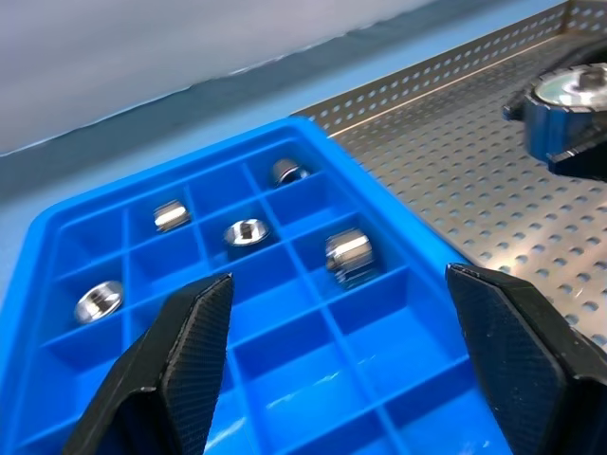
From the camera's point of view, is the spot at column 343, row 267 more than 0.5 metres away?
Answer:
no
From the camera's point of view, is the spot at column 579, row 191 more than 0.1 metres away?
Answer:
yes
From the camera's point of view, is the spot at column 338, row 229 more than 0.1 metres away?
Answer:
yes
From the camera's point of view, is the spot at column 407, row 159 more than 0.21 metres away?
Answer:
yes
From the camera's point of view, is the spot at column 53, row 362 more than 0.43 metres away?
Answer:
no
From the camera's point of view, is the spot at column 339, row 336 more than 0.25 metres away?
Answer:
no
